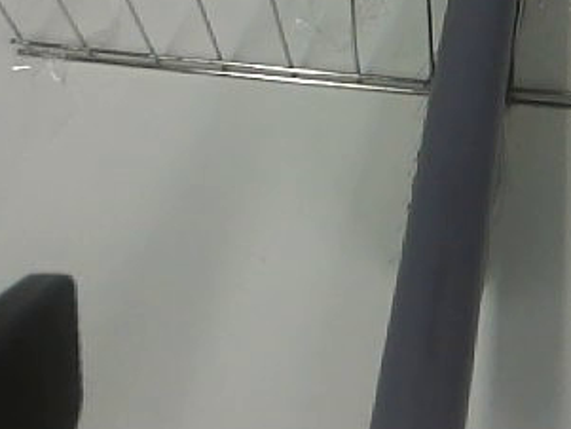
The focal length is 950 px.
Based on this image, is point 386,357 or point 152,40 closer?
point 386,357

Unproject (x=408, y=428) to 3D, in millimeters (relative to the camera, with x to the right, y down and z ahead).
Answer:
(39, 66, 305)

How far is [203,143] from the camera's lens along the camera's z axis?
484 millimetres

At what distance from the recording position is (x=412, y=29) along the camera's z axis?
491 millimetres

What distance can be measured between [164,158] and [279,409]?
0.451ft

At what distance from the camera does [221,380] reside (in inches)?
17.26

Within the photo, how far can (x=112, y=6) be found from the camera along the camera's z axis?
0.523 meters

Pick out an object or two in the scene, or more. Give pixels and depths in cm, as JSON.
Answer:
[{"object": "brush", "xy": [467, 88], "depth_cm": 35.6}]

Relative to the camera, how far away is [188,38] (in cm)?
50.9

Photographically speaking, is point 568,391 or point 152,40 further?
point 152,40

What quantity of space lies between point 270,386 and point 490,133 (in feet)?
0.518

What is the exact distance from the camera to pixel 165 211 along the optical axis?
18.61 inches

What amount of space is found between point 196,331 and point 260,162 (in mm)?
87

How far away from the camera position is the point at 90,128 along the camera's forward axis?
49.6cm

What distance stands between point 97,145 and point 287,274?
0.121 m

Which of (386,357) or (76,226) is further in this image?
(76,226)

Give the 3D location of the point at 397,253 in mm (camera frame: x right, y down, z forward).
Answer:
(52, 18, 448)

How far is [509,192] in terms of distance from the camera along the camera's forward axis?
0.450 meters
